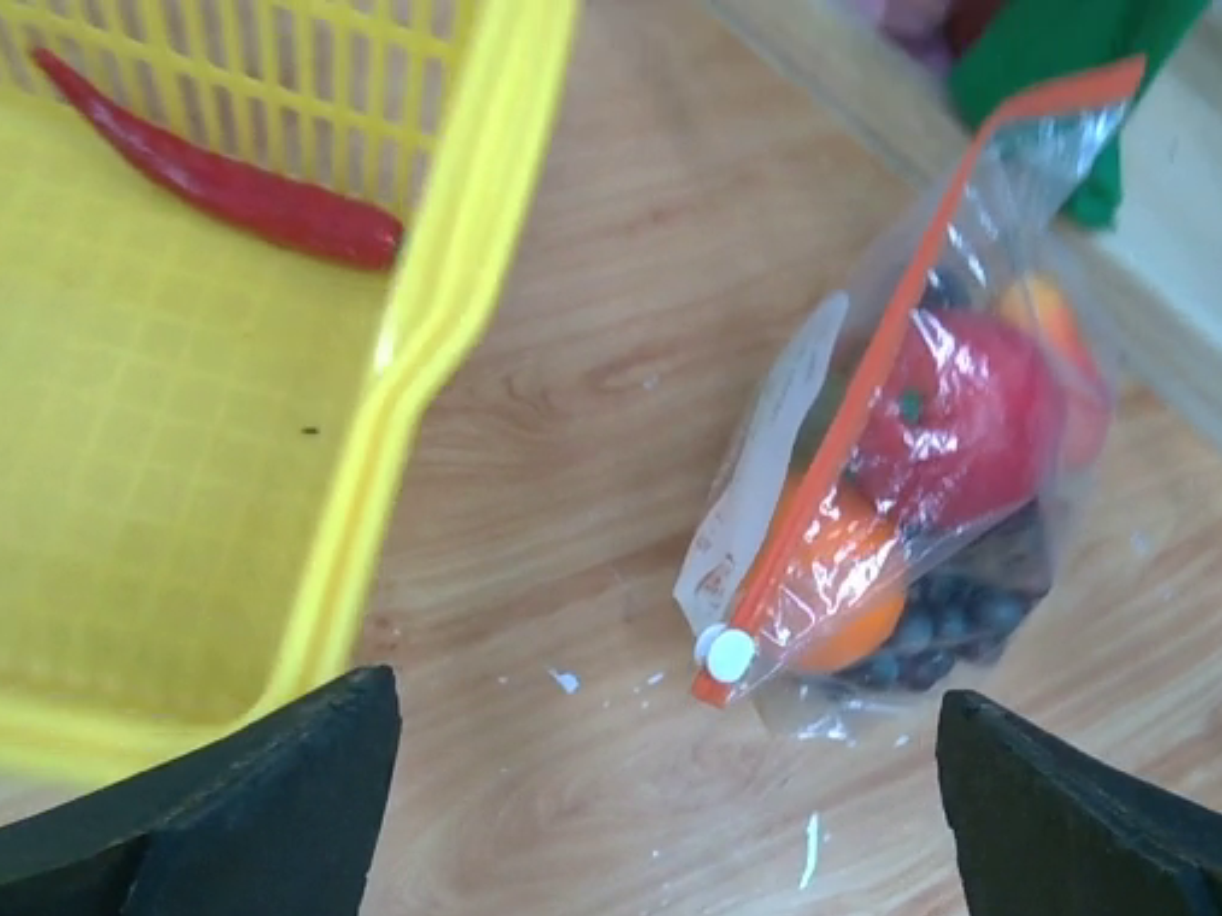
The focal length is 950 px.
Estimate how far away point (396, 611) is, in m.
0.418
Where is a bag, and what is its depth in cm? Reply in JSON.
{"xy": [907, 471], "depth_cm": 31.0}
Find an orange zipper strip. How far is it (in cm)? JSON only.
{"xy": [1105, 85], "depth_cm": 30.9}
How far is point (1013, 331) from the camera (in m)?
0.324
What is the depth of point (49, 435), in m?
0.395
